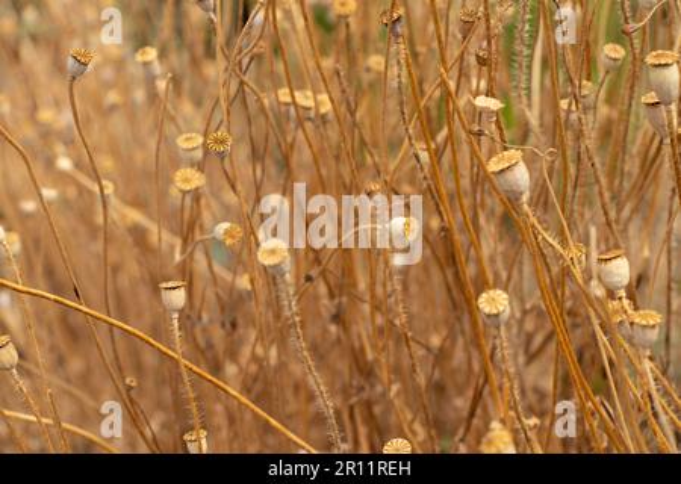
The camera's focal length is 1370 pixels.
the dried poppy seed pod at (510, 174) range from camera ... 45.1 centimetres.
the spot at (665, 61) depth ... 46.6 centimetres.
